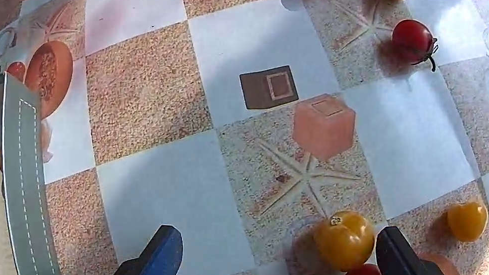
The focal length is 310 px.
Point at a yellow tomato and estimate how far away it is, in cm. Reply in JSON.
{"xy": [344, 240], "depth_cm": 11.5}
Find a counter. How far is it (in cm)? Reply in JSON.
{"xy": [224, 45], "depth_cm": 15.2}
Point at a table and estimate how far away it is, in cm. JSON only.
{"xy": [195, 185], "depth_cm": 13.5}
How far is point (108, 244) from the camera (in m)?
0.13
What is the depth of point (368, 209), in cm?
13.6
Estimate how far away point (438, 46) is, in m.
0.16
